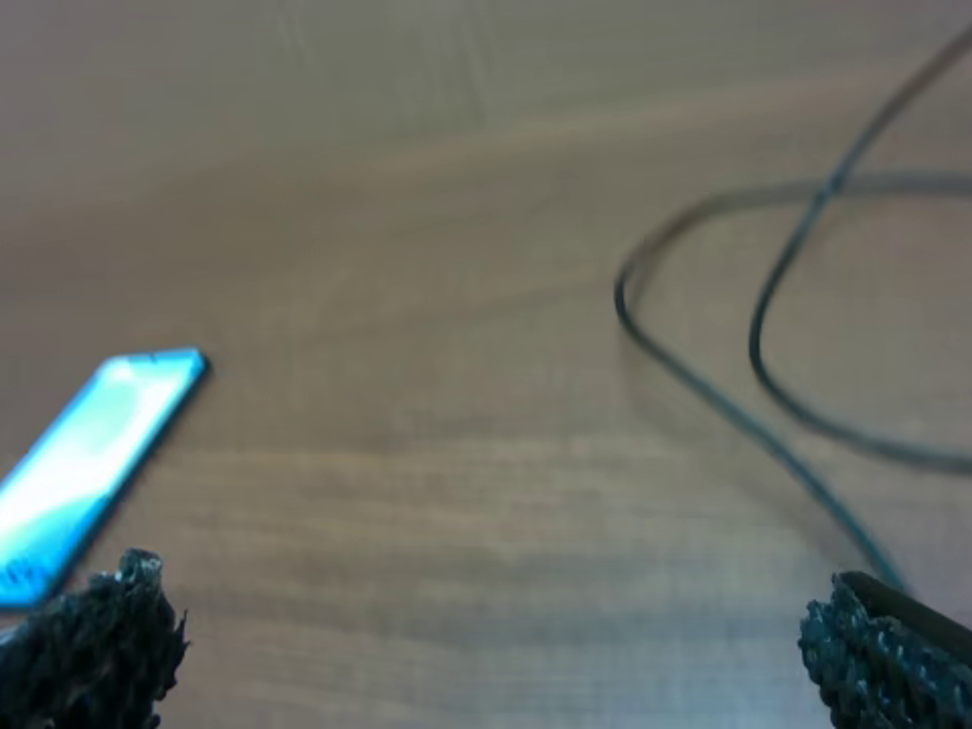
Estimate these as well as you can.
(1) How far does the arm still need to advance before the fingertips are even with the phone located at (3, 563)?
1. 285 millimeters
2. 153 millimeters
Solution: 2
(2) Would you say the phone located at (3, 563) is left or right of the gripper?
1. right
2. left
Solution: 2
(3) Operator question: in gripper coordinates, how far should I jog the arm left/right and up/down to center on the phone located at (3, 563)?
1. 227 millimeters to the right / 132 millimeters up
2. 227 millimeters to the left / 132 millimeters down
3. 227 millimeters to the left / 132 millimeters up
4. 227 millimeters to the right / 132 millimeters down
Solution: 2
